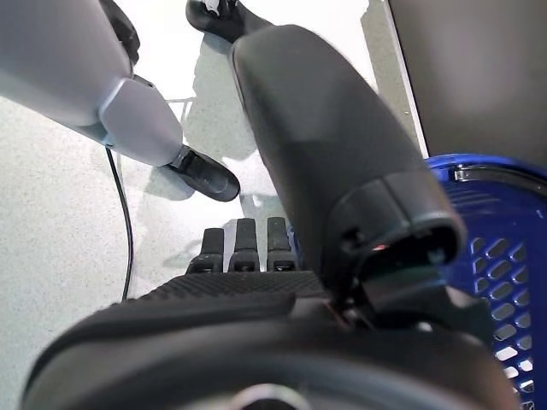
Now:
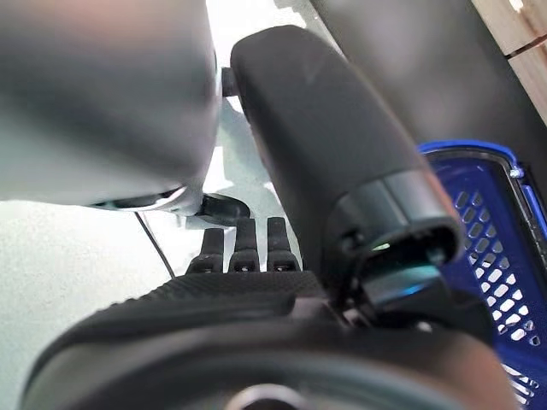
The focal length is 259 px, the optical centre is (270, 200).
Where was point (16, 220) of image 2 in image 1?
out of view
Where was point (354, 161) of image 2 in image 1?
on the gripper
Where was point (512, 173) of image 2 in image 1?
out of view
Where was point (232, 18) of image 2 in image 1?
out of view
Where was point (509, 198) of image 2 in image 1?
out of view
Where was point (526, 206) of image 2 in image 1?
out of view
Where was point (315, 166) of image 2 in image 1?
on the gripper
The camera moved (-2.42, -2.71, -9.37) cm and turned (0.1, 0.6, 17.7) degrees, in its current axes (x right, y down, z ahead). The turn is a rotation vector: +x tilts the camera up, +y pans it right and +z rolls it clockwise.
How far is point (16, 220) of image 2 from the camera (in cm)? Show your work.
In image 1: out of view, so can't triangulate
Depth ≈ 55.2 cm
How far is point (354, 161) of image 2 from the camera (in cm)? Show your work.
In image 1: it moves with the camera, so can't triangulate
Depth ≈ 5.6 cm
